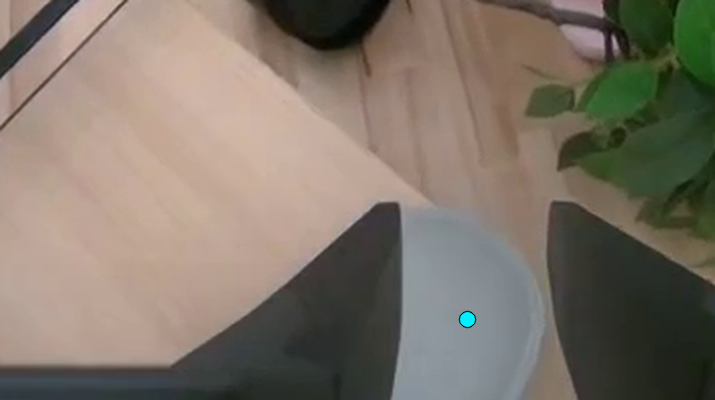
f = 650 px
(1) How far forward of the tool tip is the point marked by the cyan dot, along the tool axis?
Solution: 9.5 cm
